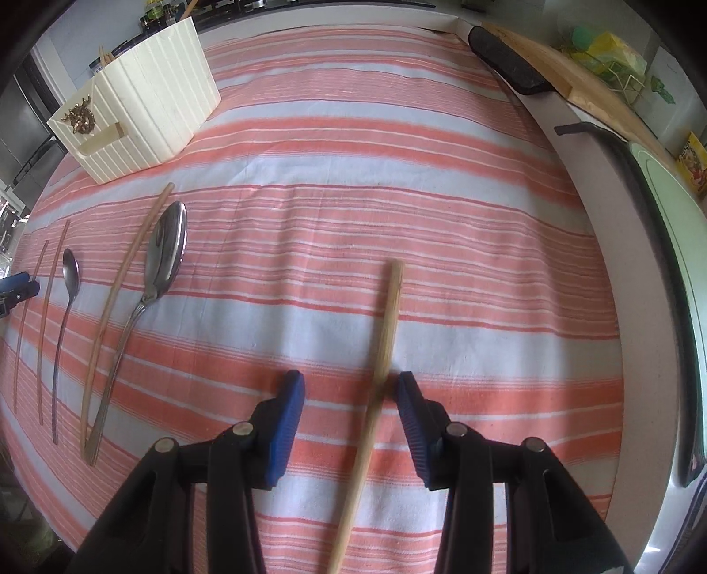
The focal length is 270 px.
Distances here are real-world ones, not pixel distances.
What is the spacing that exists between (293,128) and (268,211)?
0.088m

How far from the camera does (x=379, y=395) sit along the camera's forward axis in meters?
0.120

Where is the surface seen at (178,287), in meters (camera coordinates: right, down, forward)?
(-0.106, -0.011, 0.145)

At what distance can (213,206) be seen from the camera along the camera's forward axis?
163mm

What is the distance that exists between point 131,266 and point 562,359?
0.293 metres

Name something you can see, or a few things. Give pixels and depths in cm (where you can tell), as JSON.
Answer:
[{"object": "large spoon", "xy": [164, 261], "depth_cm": 13.6}, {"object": "wooden chopstick", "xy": [380, 353], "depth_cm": 12.7}, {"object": "striped tablecloth", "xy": [398, 186], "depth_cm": 15.9}, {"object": "cream utensil holder", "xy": [142, 115]}]

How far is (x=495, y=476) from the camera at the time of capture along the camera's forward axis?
0.063 metres

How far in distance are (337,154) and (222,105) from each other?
0.176 metres

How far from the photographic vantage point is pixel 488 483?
0.051m

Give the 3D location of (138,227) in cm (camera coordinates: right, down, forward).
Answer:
(-17.0, -6.3, 16.4)

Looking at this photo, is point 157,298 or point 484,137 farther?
point 484,137

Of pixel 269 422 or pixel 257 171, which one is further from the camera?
pixel 257 171

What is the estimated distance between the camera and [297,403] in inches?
4.12

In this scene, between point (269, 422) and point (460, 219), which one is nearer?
point (269, 422)

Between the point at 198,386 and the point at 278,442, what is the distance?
0.078 metres

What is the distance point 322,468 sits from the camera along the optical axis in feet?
0.363

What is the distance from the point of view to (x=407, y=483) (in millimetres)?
106

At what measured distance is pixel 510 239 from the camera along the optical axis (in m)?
0.145
